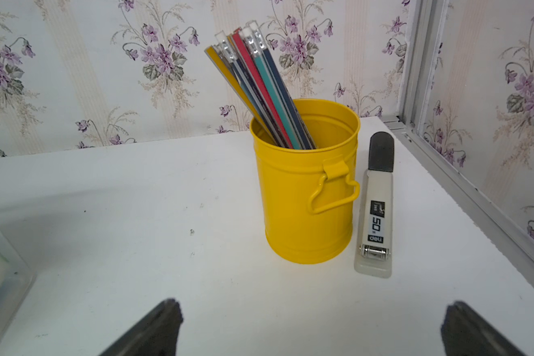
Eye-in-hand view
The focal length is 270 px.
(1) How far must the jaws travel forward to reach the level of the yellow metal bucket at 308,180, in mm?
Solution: 120
